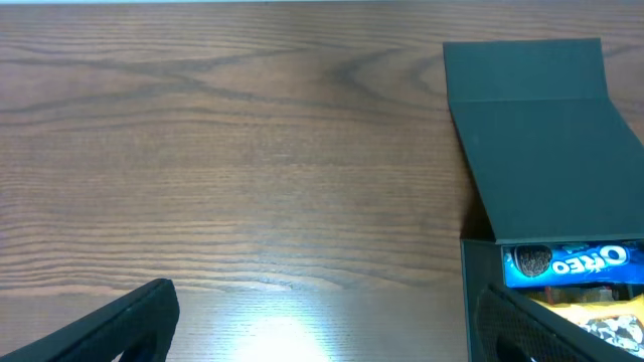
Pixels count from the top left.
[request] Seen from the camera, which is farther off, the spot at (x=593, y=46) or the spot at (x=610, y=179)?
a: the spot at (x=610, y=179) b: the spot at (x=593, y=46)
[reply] b
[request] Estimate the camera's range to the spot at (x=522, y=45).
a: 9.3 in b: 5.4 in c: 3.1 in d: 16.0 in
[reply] d
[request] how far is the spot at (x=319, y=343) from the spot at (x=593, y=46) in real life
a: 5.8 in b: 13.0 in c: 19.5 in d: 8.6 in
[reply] c
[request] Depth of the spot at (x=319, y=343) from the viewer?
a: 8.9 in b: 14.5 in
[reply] b
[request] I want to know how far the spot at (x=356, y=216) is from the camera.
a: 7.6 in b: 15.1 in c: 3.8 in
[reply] b
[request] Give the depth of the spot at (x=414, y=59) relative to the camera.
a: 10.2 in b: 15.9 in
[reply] b
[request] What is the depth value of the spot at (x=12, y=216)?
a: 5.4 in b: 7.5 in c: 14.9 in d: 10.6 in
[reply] c
